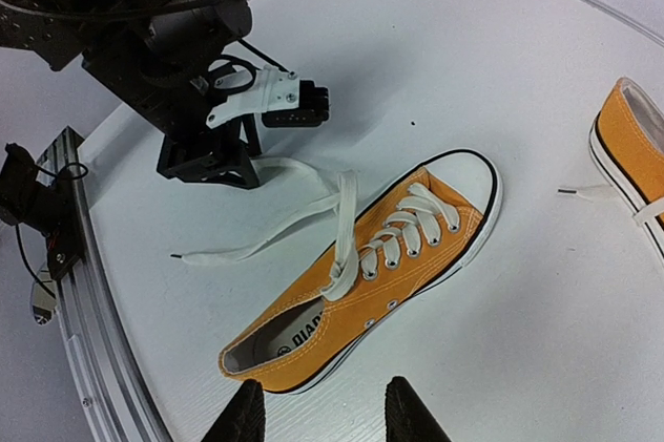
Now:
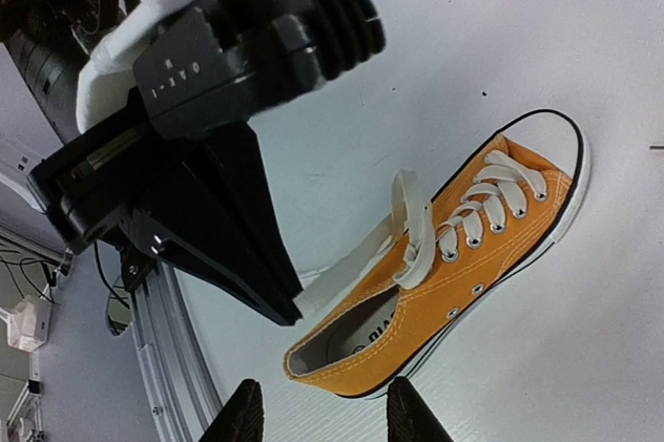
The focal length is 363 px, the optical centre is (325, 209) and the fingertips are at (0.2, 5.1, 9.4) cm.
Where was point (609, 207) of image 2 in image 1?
[514, 239]
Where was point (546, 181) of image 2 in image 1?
[460, 215]
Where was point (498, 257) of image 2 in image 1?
[411, 278]
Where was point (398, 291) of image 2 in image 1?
[322, 301]
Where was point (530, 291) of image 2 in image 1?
[437, 307]
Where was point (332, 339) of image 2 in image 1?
[259, 340]
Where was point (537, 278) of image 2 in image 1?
[444, 296]
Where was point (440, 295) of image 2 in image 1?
[360, 308]
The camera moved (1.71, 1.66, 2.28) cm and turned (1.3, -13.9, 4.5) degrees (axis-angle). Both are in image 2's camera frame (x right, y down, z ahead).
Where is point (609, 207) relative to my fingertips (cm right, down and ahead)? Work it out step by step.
In image 1: (514, 239)
Lens distortion: too large to triangulate
Depth ≈ 19.6 cm
Right of the camera ≈ 19.5 cm
Down from the camera ≈ -0.2 cm
Offset = (right, down, depth) - fingertips = (19.5, -0.2, 19.6) - (0.2, 5.1, 9.4) = (19.3, -5.3, 10.2) cm
Is that point where the fingertips would close? no
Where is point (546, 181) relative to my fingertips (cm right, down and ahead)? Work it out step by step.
In image 1: (460, 215)
Lens distortion: too large to triangulate
Depth ≈ 18.8 cm
Right of the camera ≈ 13.2 cm
Down from the camera ≈ -1.7 cm
Offset = (right, down, depth) - fingertips = (13.2, -1.7, 18.8) - (0.2, 5.1, 9.4) = (13.0, -6.8, 9.4) cm
Is that point where the fingertips would close? no
